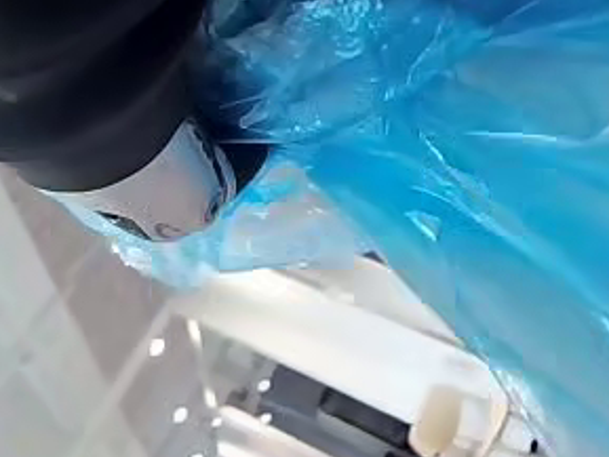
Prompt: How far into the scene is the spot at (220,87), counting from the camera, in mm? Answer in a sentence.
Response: The spot at (220,87) appears at a camera distance of 97mm.

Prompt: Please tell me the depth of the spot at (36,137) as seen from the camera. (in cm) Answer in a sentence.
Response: Looking through the camera, the spot at (36,137) is about 7.9cm away.

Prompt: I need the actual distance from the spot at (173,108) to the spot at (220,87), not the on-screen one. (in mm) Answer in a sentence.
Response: As the crow flies, the spot at (173,108) to the spot at (220,87) is 11mm.

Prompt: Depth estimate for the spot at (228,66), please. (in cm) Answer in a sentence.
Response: The spot at (228,66) sits 9.4cm from the camera.

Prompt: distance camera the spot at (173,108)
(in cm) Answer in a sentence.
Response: The z-distance from the camera to the spot at (173,108) is 9.0cm.

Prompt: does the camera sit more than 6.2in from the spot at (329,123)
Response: no

